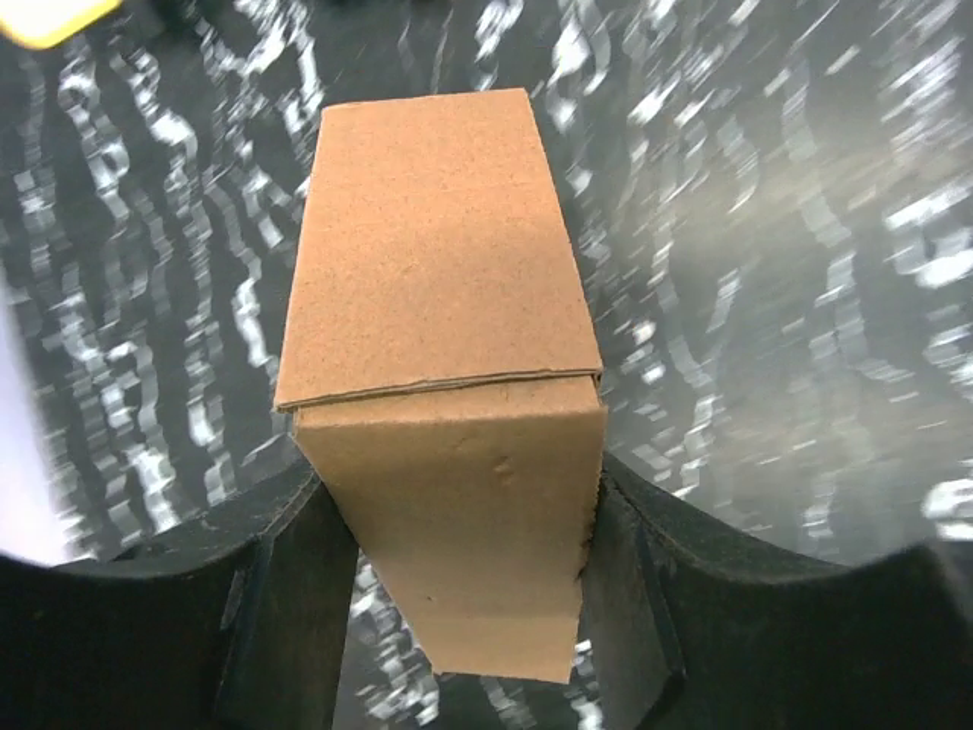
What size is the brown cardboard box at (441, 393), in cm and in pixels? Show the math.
True span: about 15.1 cm
Edge pixels: (421, 644), (465, 95)
Apparent span = sqrt((465 - 421)^2 + (644 - 95)^2) = 551 px
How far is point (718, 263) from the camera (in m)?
0.291
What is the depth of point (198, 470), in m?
0.405
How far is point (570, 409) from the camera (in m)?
0.090
